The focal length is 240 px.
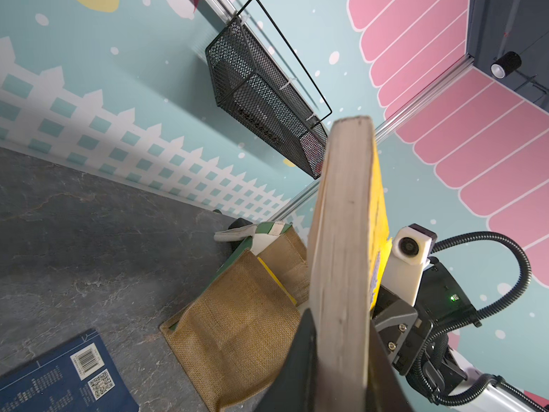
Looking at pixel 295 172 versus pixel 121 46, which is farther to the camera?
pixel 295 172

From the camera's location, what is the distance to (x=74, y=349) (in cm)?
32.1

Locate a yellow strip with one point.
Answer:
[275, 279]

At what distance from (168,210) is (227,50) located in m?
0.39

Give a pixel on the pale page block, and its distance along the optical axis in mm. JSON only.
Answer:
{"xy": [343, 251], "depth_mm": 72}

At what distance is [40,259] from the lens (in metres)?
0.34

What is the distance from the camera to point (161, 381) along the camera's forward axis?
15.09 inches

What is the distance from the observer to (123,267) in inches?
17.04

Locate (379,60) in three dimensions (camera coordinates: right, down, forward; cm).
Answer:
(29.3, -38.3, 65.5)

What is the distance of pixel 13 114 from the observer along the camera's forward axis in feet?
1.30

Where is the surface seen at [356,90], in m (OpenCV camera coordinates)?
(0.245, -0.327, 0.707)

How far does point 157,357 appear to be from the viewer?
1.307 feet

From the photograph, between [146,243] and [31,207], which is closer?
[31,207]

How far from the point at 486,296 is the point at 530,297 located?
8.6cm

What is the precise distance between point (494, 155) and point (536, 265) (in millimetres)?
300

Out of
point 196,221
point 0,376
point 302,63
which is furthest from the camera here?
point 196,221

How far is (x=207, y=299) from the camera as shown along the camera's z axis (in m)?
0.40

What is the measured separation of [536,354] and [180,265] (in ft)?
2.93

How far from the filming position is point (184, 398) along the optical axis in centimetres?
39.9
